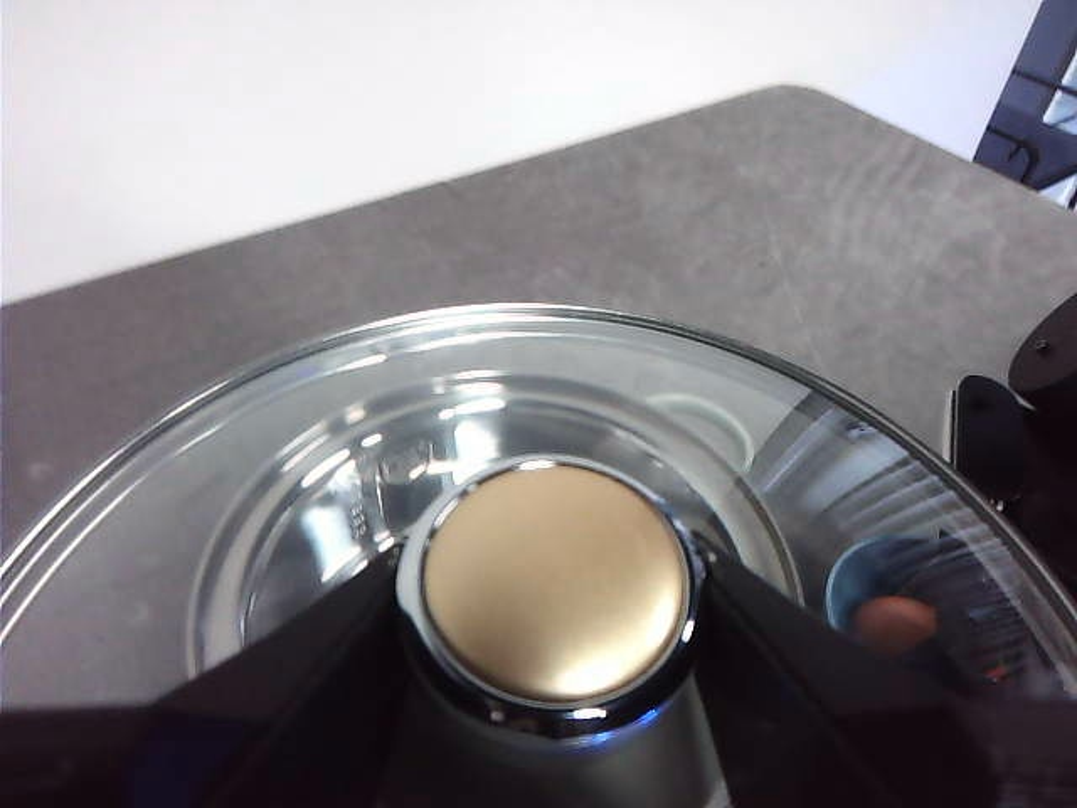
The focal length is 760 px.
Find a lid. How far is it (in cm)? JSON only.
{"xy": [679, 441], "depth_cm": 18.8}
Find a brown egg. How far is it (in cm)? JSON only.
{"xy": [892, 623], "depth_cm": 16.0}
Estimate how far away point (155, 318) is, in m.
0.625
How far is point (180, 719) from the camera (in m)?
0.071
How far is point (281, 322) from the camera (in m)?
0.627
